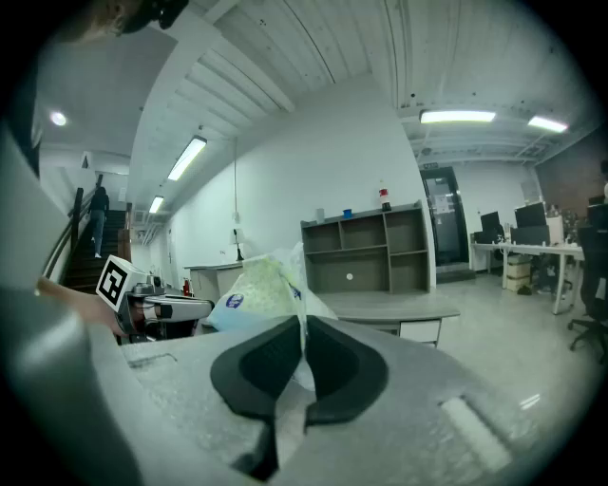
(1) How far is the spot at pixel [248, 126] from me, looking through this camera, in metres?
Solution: Depth: 1.685 m.
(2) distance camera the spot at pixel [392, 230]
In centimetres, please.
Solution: 94.9 cm or so.
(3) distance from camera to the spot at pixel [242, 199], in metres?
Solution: That's 1.698 m.
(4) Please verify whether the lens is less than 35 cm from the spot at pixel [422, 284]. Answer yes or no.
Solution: No
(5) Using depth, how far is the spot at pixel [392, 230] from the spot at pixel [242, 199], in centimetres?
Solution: 168.1 cm or so.
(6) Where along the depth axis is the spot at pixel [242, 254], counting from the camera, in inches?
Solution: It's roughly 66.8 in from the lens.
